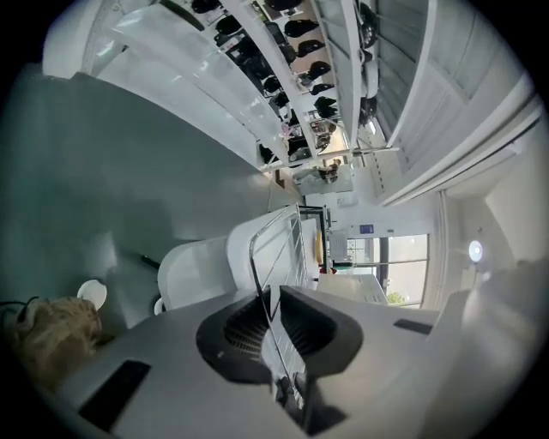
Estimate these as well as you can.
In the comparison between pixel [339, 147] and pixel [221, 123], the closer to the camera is pixel [221, 123].
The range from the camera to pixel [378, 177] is 3.5 m.
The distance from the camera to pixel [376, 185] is 3.6 m.
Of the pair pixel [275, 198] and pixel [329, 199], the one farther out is pixel [329, 199].
